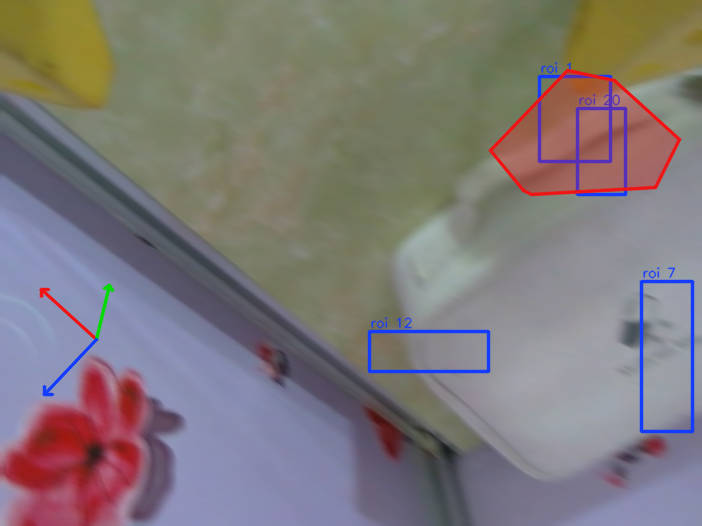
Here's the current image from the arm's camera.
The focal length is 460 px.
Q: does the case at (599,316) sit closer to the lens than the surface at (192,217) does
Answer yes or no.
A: Yes
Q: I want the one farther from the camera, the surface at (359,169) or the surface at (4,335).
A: The surface at (359,169)
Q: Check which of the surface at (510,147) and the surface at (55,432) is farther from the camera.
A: The surface at (510,147)
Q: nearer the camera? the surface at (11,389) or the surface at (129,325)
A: The surface at (11,389)
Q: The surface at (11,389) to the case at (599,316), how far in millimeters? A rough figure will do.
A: Approximately 331 millimeters
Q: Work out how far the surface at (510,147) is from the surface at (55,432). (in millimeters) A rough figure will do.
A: Approximately 322 millimeters
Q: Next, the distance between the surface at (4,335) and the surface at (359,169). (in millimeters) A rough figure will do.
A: Approximately 230 millimeters
